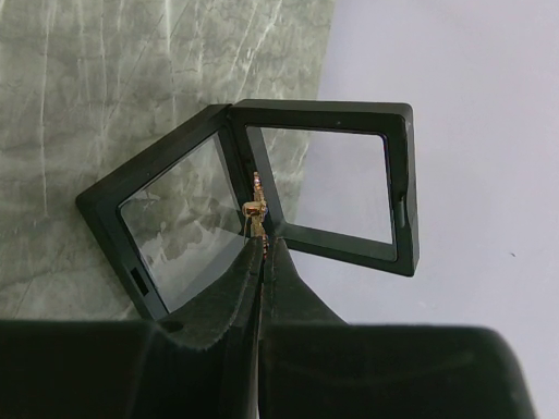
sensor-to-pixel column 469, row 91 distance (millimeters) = 237
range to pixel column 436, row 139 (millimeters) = 245
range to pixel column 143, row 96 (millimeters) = 144
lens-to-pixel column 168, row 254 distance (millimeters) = 166
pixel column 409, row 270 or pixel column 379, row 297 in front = pixel column 409, row 270
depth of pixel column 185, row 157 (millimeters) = 152
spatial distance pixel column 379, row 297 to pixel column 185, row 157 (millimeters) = 160
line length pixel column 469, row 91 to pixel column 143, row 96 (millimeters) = 182
